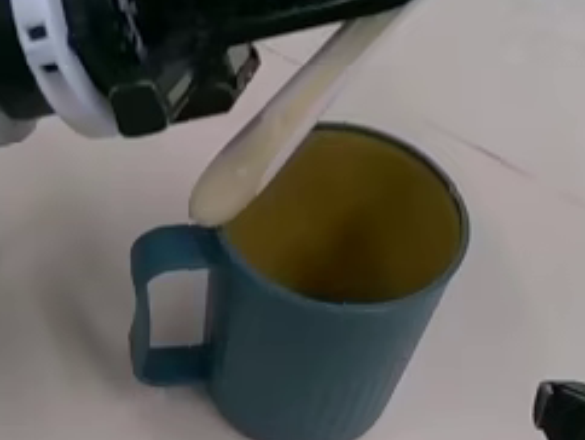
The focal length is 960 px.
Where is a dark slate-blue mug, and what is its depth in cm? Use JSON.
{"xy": [308, 317], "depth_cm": 28.0}
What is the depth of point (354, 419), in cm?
33.2
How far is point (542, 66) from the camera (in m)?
0.488
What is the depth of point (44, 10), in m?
0.234
